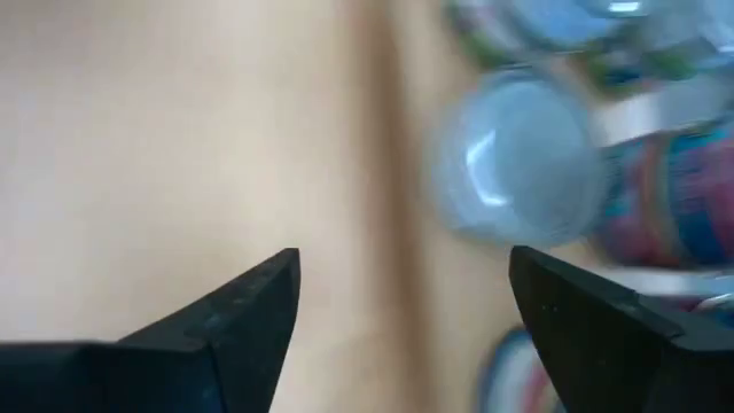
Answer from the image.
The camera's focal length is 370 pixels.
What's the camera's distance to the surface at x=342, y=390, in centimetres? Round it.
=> 21
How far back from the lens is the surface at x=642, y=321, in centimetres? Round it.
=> 6
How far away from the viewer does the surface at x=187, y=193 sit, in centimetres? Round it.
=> 19
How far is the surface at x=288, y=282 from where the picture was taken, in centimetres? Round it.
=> 9
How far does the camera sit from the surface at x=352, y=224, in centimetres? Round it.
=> 22
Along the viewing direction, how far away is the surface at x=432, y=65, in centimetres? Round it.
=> 20
